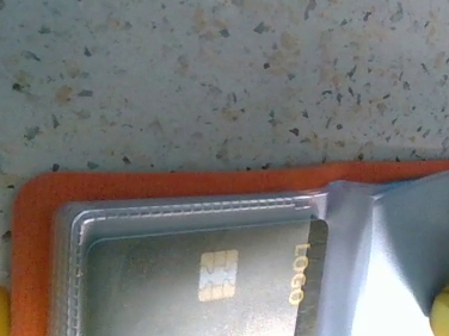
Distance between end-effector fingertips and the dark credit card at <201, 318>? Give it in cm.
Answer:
I'd put it at 1.1 centimetres.
